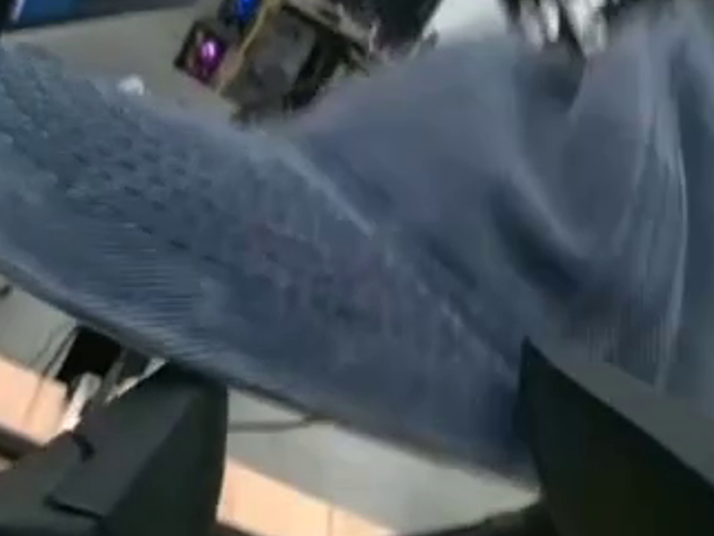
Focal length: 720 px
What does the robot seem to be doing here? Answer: Handling a piece of knitted fabric
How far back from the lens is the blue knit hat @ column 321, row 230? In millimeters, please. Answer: 111 millimeters
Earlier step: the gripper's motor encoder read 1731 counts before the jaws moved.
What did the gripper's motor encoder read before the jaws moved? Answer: The encoder read 1731 counts.
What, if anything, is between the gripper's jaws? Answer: Blue-grey knitted fabric
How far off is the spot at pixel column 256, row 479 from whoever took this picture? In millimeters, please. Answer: 853 millimeters
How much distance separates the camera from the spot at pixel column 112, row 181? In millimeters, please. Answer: 99 millimeters
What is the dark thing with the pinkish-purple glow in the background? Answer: It looks like a small, dark, boxy piece of equipment with a glowing light.
